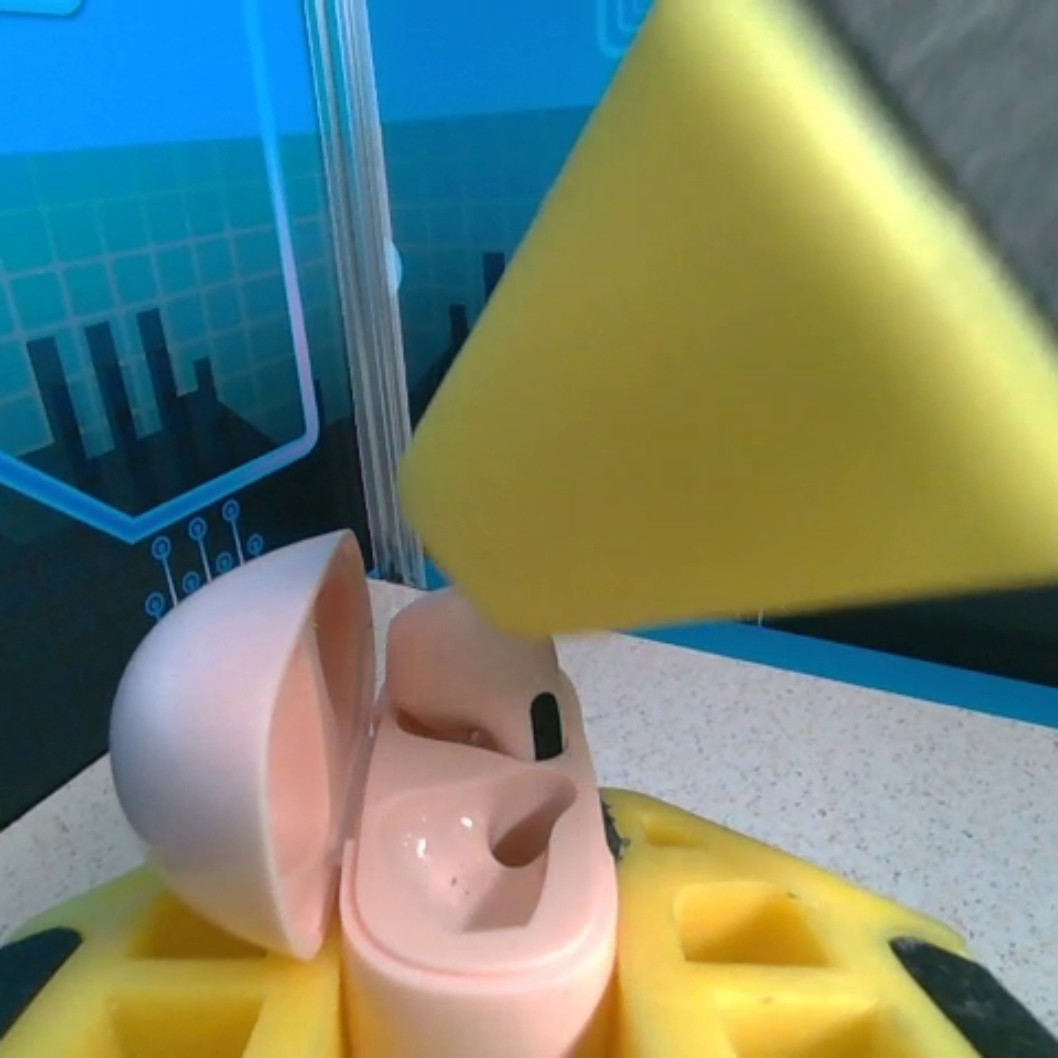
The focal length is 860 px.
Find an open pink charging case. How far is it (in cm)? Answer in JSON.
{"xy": [479, 884], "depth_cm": 6.2}
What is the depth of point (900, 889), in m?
0.47
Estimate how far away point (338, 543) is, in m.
0.08
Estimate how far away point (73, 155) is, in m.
0.54
